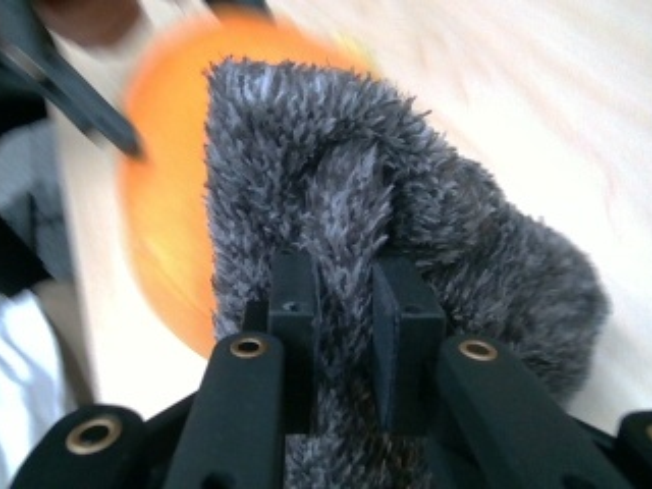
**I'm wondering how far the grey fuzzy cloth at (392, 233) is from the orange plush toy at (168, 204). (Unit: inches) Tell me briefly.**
Estimated: 3.2 inches.

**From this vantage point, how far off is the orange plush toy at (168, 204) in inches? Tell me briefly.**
Looks like 5.6 inches.

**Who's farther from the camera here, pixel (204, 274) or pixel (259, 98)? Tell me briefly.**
Looks like pixel (204, 274).

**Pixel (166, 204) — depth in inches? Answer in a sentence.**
It's 5.6 inches away.

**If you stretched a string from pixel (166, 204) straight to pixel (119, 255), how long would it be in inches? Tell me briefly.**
Around 4.9 inches, point to point.

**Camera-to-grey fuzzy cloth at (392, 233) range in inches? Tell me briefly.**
3.8 inches, roughly.

